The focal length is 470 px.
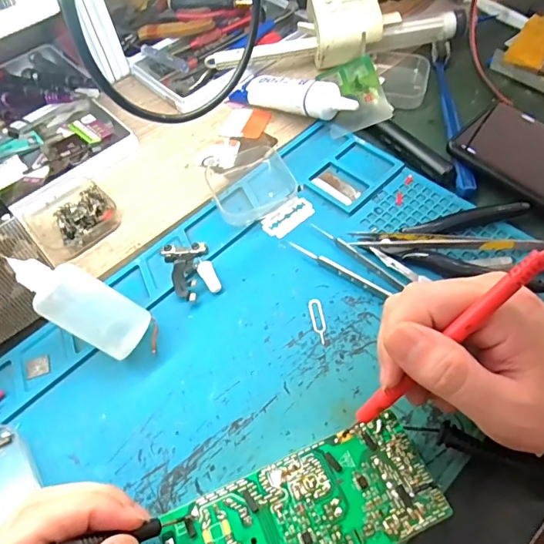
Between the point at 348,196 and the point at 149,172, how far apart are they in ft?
0.568

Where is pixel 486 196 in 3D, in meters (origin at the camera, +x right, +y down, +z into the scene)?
(0.168, -0.059, 0.364)

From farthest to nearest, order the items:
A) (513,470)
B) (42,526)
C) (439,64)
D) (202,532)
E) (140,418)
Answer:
(439,64) > (140,418) > (513,470) > (202,532) > (42,526)

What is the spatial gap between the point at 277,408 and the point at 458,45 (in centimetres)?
38.3

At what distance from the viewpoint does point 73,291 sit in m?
0.284

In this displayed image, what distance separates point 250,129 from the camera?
0.426 metres

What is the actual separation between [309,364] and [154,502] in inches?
4.66

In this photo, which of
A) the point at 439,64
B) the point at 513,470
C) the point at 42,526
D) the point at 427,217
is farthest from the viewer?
the point at 439,64

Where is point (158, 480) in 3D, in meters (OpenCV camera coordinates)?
(-0.064, 0.118, 0.264)

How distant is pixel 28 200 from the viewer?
1.244 feet

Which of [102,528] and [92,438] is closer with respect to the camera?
[102,528]

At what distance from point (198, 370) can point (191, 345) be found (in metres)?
0.018

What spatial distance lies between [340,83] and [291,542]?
36.8 cm

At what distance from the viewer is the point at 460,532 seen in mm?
240

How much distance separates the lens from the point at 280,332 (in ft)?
1.015

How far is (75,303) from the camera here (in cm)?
28.4

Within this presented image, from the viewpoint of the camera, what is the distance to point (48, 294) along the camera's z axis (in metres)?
0.276

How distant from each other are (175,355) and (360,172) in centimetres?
20.4

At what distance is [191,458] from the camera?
0.882ft

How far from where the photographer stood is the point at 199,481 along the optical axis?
0.262 meters

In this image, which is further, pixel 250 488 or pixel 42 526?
pixel 250 488

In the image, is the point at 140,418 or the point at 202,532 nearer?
the point at 202,532

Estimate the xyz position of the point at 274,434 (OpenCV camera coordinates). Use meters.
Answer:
(0.002, 0.095, 0.273)
